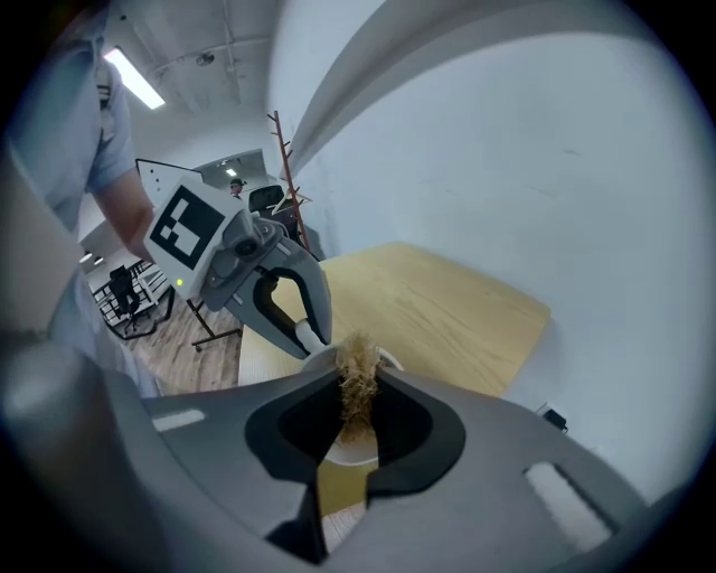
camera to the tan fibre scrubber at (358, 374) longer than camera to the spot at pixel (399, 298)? No
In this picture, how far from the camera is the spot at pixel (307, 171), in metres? Its depth is about 1.488 m.
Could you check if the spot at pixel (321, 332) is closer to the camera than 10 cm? No
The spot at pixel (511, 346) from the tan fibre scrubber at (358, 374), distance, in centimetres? It's about 29.5 cm.
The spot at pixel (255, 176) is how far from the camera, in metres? I'd estimate 2.880 m.
